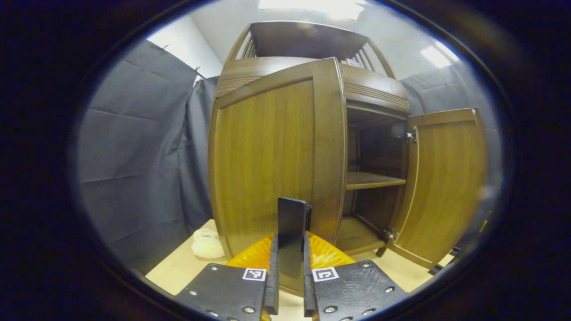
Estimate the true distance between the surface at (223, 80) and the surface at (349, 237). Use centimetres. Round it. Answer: It's about 76cm.
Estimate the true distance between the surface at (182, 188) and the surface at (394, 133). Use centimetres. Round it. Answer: It's about 145cm.
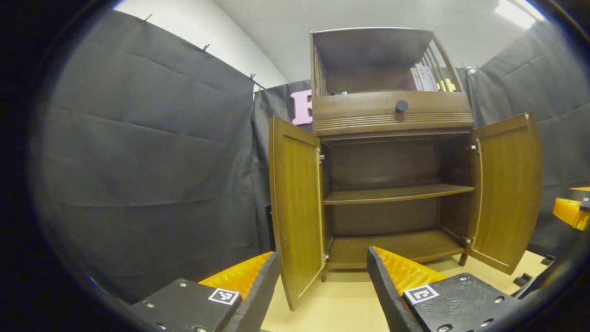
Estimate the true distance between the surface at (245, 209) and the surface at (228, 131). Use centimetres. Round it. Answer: It's about 71cm.
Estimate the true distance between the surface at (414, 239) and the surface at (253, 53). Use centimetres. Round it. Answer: It's about 267cm.
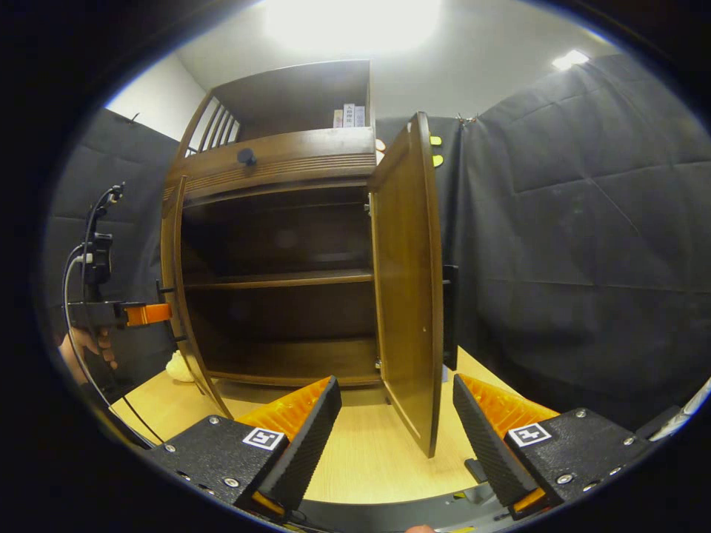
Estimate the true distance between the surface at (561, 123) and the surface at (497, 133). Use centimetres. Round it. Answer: It's about 7cm.
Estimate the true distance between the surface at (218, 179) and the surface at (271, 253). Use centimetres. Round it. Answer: It's about 9cm.
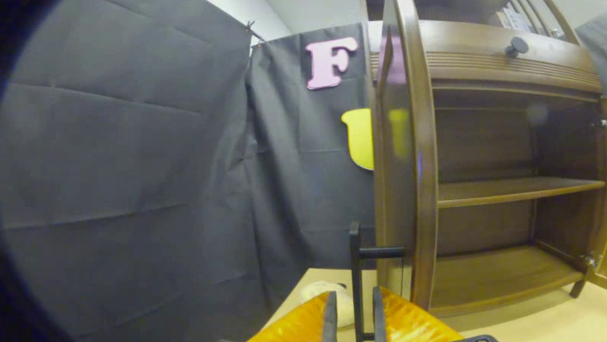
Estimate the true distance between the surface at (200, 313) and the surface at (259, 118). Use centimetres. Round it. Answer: It's about 120cm.
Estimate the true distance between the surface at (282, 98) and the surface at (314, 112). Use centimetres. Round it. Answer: It's about 24cm.
